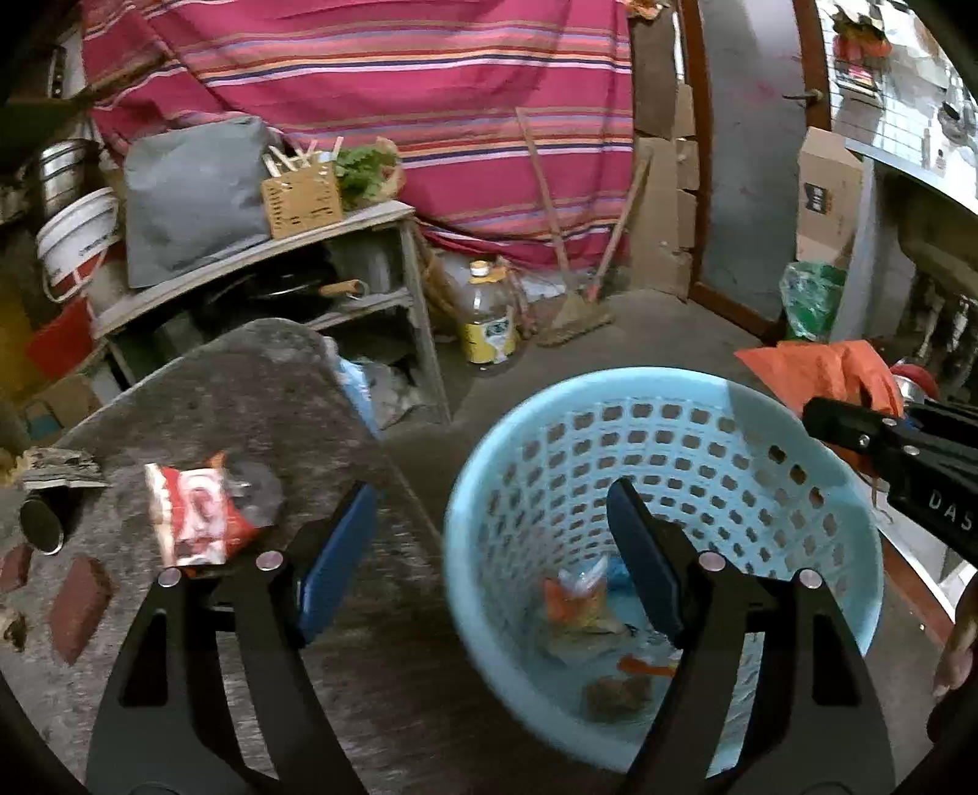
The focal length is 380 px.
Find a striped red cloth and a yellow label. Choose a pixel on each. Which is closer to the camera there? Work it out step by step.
Striped red cloth: at (436, 78), depth ≈ 82.7 cm
Yellow label: at (490, 340), depth ≈ 108.1 cm
Depths: 82.7 < 108.1
Closer to the camera: striped red cloth
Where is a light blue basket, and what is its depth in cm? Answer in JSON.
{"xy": [718, 459], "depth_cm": 25.5}
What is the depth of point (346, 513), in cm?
8.8
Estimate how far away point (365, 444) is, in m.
0.252
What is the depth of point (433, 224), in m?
1.106
